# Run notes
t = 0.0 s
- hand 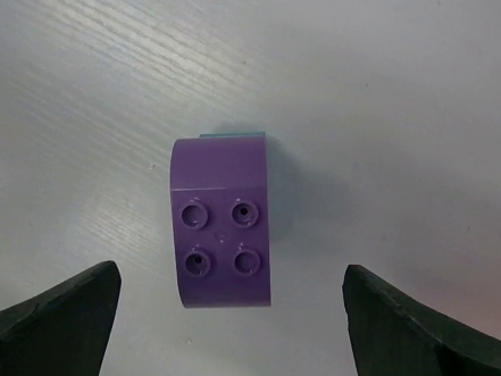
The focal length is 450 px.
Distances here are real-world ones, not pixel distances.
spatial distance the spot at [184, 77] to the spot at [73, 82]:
5.7 centimetres.
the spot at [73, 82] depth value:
22.7 centimetres.
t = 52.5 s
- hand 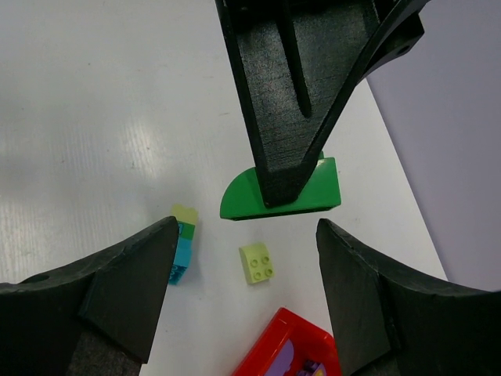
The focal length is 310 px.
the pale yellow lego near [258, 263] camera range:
38.2 centimetres.
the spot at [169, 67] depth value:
44.7 centimetres.
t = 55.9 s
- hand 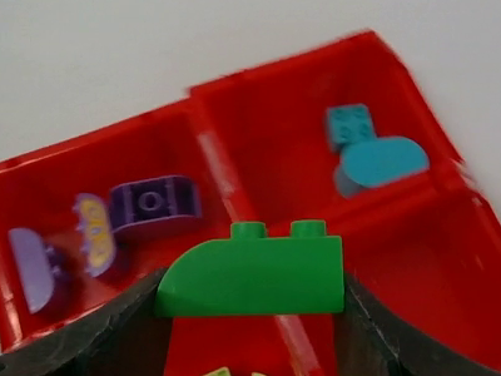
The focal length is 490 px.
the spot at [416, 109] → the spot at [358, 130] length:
4.4 centimetres.
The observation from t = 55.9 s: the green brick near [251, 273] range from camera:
12.4 centimetres.
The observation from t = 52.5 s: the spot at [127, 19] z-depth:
44.7 centimetres.
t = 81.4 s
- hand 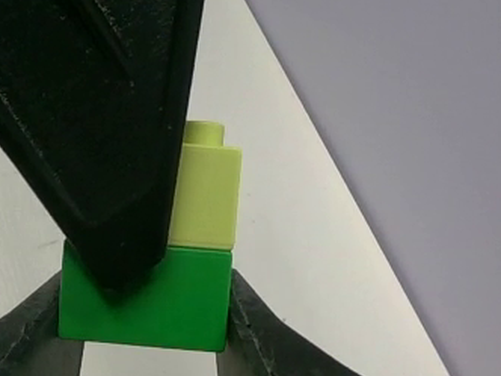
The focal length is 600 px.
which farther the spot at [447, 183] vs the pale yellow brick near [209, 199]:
The spot at [447, 183].
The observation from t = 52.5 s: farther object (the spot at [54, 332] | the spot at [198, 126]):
The spot at [198, 126].
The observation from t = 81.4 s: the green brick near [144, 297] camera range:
11.5 centimetres.
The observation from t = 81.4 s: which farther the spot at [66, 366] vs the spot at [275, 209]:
The spot at [275, 209].
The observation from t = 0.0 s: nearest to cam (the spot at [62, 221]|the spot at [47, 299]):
The spot at [47, 299].
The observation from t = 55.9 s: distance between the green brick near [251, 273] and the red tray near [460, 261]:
27.6 centimetres.
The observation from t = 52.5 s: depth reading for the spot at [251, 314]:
37.9 centimetres.
